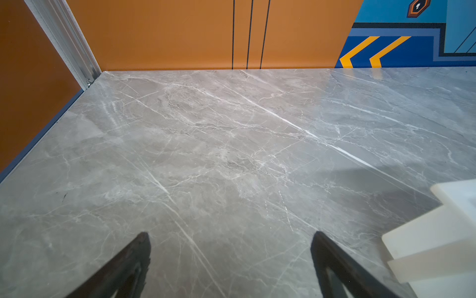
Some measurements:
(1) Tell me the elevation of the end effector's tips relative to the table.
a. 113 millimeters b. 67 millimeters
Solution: b.
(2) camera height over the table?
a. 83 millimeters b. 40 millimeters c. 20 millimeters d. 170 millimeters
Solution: d.
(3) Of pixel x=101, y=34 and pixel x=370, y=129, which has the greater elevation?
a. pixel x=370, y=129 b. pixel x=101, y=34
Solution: b.
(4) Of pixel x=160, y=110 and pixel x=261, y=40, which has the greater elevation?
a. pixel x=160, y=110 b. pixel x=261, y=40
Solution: b.
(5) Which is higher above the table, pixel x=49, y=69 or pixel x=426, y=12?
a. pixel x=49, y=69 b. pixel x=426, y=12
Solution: b.
